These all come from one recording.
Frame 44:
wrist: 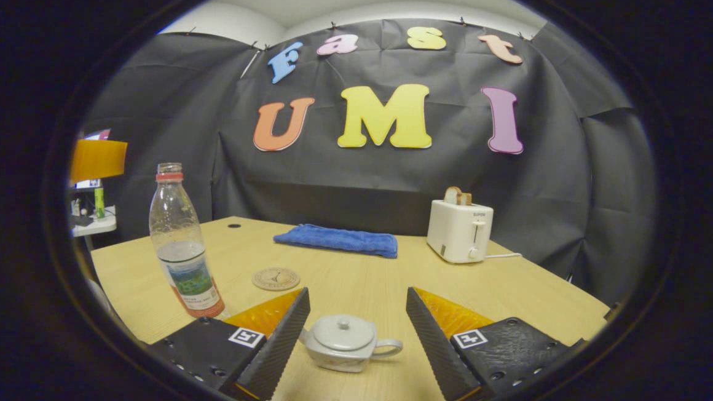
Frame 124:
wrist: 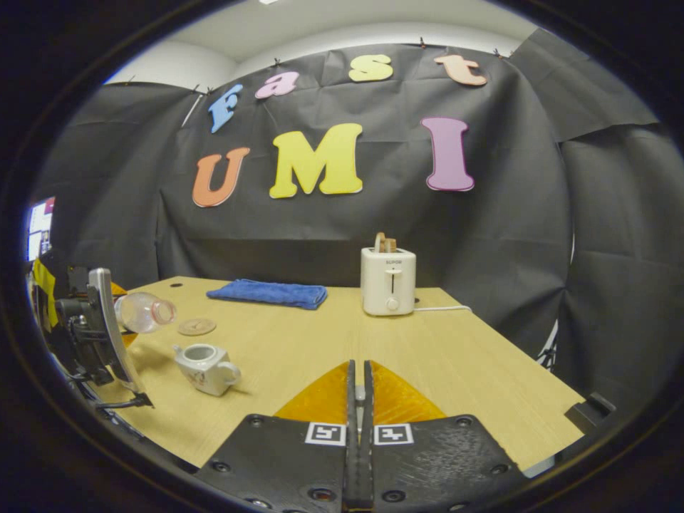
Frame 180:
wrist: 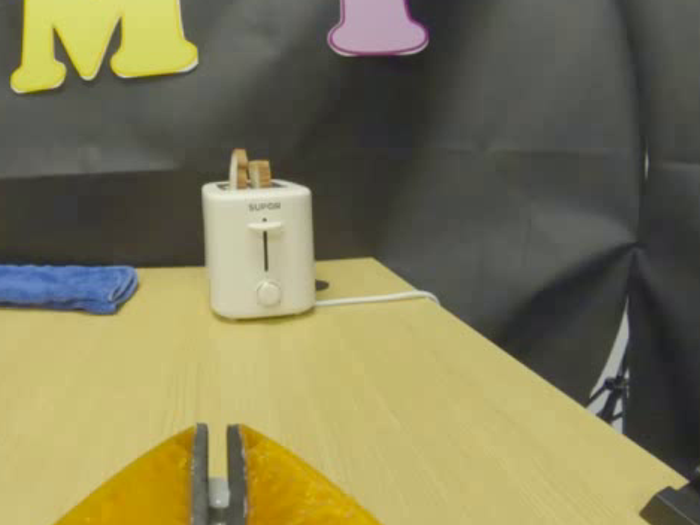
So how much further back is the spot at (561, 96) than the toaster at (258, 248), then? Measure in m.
0.187
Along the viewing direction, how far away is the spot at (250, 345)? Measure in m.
0.500
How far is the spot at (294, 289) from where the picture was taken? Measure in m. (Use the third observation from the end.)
0.310
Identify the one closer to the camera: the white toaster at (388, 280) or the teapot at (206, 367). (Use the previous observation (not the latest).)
teapot
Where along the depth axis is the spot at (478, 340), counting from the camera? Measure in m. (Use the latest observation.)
0.499
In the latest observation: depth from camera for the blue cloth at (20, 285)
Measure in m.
0.580
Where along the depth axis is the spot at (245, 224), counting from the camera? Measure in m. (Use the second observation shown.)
0.944
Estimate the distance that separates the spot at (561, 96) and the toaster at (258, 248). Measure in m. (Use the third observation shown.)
0.594
